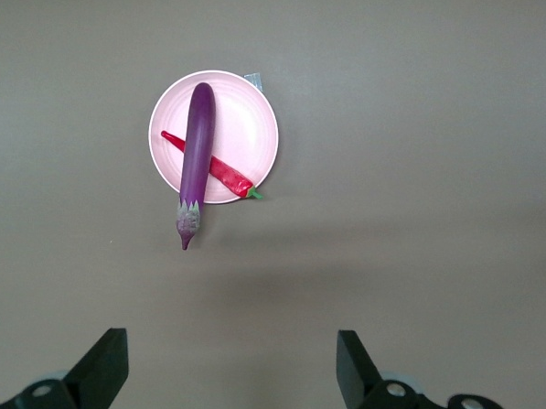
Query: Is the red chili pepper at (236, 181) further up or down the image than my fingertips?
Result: up
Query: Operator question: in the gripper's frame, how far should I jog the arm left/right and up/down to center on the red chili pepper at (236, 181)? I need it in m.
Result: left: 0.020 m, then up: 0.062 m
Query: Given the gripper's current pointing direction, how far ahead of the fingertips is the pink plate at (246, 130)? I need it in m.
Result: 0.396 m
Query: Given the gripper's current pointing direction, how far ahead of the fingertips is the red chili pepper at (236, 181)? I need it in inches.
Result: 15.0 in
